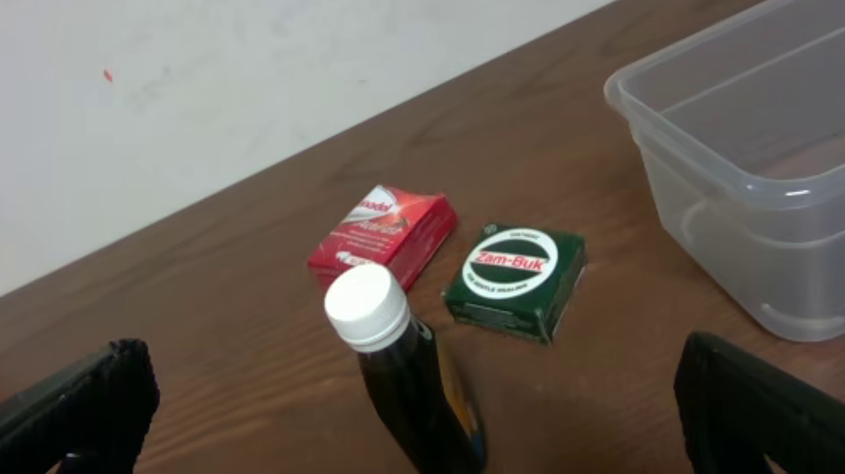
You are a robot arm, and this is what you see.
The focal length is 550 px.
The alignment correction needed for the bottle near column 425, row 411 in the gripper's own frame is 1.1 centimetres to the right and 11.6 centimetres down.
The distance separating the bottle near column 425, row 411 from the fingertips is 14.5 centimetres.
